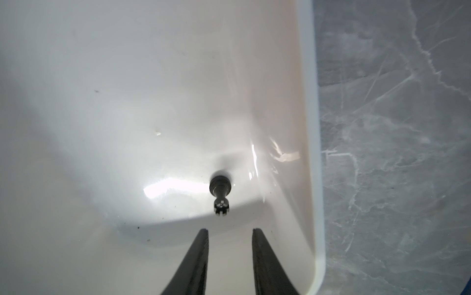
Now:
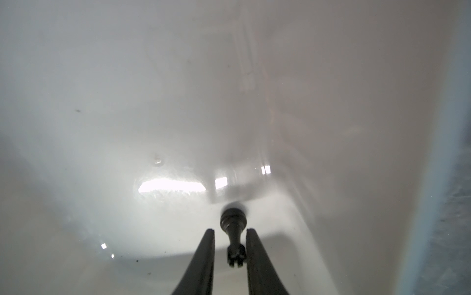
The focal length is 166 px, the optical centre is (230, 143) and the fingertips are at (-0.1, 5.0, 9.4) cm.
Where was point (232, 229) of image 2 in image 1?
[218, 190]
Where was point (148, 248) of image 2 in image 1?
[148, 215]
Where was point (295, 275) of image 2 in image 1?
[272, 231]
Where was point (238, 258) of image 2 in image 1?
[222, 208]
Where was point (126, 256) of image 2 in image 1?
[129, 223]
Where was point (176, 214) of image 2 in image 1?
[172, 182]
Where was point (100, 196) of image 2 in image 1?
[110, 166]
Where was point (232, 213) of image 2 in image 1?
[219, 178]
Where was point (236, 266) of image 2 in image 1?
[221, 214]
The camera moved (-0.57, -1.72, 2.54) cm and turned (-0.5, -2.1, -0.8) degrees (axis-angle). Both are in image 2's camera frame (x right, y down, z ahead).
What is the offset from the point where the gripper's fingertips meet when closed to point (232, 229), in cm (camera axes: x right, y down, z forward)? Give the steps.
Match in image 1: (218, 190)
Lens distortion: small
Without the rotation = (218, 190) rotated by (0.5, 2.1, 0.8) degrees = (223, 188)
Shift in y = 188 - 229 = -41 px
Pixels from centre = 188 - 143 = 45 px
Depth = (focal length * move down - pixels from centre * move ahead) / shift = (166 * (-1.72) - 45 * 2.54) / (-41) = (-285.52 - 114.3) / (-41) = -399.82 / (-41) = 9.8 cm
Right of the camera: about 0.1 cm
Down from the camera: about 4.8 cm
From the fingertips = (right, down, depth) - fingertips = (0.1, 4.8, 9.8) - (-0.1, 5.0, 9.4) = (0.2, -0.2, 0.4) cm
If I closed now, would that point be between the fingertips? yes
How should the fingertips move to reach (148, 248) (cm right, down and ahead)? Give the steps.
Match in image 1: (148, 215)
Lens distortion: small
Without the rotation = (148, 215) rotated by (0.5, 2.1, 0.8) degrees = (155, 211)
Shift in y = 211 - 248 = -37 px
Pixels from centre = 211 - 143 = 68 px
Depth = (focal length * move down - pixels from centre * move ahead) / shift = (166 * (-1.72) - 68 * 2.54) / (-37) = (-285.52 - 172.72) / (-37) = -458.24 / (-37) = 12.4 cm
Right of the camera: about -6.2 cm
Down from the camera: about 7.4 cm
From the fingertips = (right, down, depth) - fingertips = (-6.2, 7.4, 12.4) - (-0.1, 5.0, 9.4) = (-6.1, 2.4, 3.0) cm
If I closed now, would that point be between the fingertips? no
